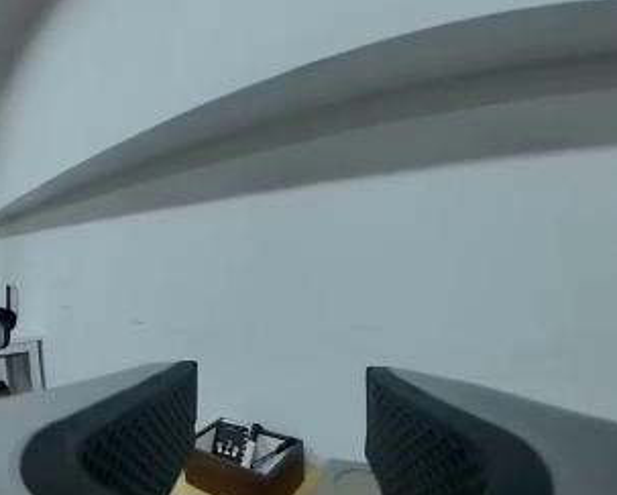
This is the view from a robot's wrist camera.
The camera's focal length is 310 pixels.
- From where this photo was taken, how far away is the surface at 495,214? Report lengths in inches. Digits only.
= 17.9
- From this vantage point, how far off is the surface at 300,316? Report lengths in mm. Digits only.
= 611
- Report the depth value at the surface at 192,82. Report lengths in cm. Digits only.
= 53.8
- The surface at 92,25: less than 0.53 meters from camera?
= nope
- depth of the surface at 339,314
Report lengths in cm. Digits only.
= 57.4
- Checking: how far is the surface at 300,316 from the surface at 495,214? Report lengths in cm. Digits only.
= 40.0
